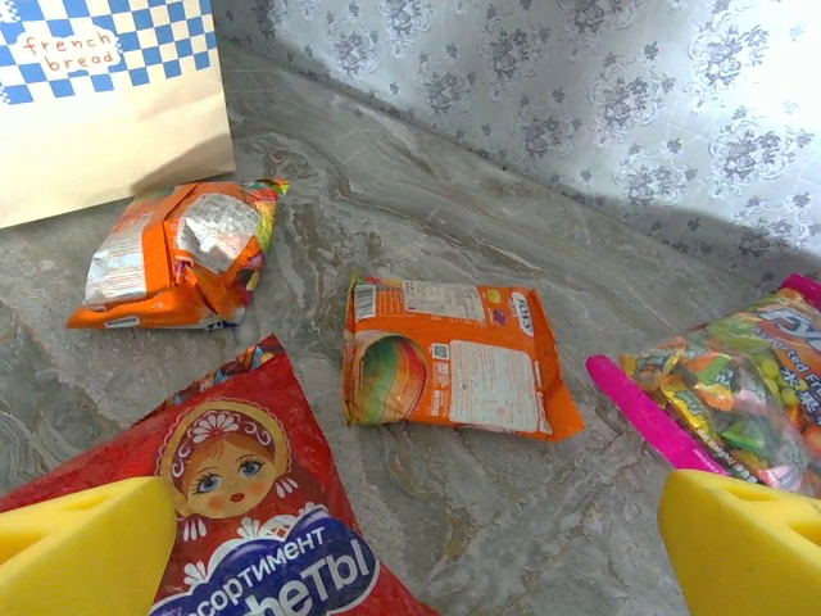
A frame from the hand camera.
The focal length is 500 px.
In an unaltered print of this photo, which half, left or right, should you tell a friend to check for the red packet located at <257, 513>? left
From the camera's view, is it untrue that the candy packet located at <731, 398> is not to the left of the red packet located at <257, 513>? no
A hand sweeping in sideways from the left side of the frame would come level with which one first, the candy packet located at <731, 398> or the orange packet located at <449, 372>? the orange packet
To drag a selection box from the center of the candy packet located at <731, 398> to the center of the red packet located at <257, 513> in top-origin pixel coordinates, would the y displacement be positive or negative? positive
